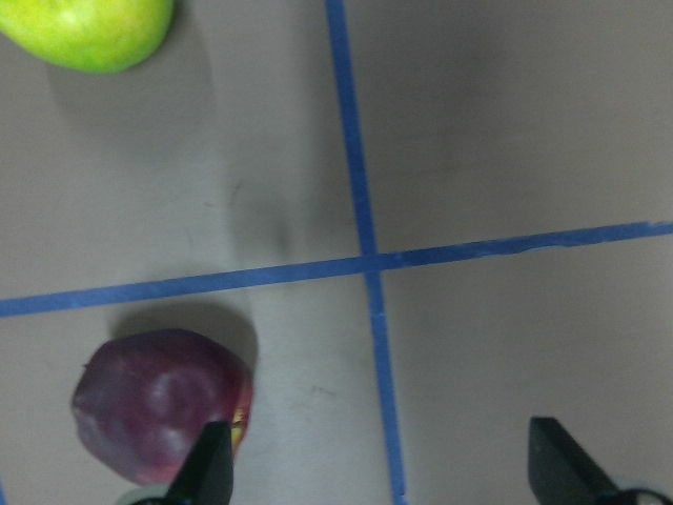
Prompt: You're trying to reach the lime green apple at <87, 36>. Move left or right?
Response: It's left for the lime green apple at <87, 36>.

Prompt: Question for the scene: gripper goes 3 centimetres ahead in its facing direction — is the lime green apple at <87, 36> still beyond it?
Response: yes

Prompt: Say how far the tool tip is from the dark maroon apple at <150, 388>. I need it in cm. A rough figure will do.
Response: 12 centimetres.

